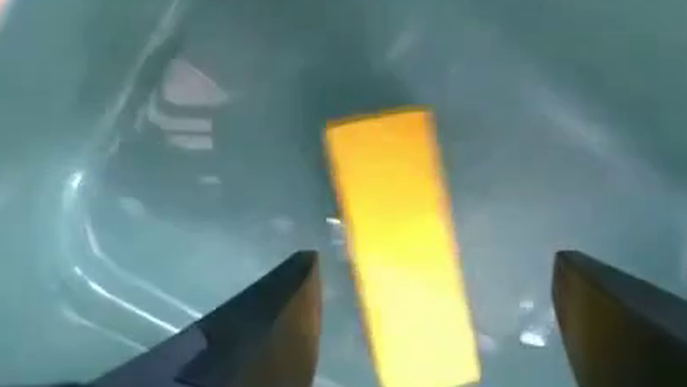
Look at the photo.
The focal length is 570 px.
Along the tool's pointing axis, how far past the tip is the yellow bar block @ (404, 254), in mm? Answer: 27 millimetres.
